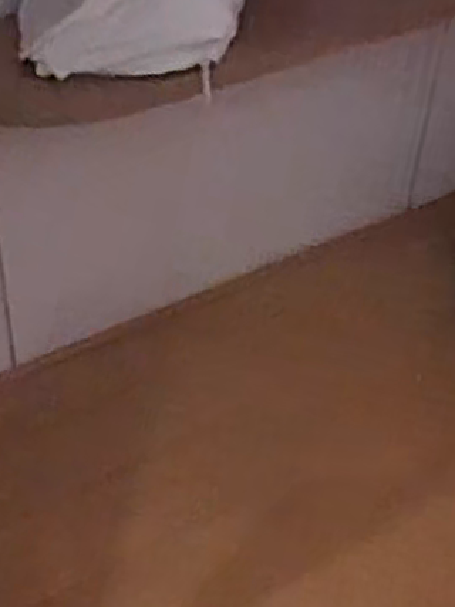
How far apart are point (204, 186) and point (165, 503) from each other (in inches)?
38.99

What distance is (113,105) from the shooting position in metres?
1.626

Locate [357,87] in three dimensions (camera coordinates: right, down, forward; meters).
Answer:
(0.310, -0.513, 2.453)

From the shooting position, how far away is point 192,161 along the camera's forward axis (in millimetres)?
2570

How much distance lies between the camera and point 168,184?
101.30 inches

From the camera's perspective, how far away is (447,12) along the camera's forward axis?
234.0 centimetres

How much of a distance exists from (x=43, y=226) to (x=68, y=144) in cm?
20.6

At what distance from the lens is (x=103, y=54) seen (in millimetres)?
1542

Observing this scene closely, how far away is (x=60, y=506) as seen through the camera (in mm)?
1875

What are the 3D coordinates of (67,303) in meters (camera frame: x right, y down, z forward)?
(-0.418, 0.002, 2.546)

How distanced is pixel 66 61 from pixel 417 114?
3.937 feet

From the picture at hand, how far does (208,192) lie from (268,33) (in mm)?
436

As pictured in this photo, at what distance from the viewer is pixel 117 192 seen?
248.0cm

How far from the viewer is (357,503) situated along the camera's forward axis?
6.742 feet

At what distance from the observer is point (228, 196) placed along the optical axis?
2.626 metres

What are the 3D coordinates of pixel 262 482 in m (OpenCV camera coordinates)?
(0.074, 0.384, 2.063)
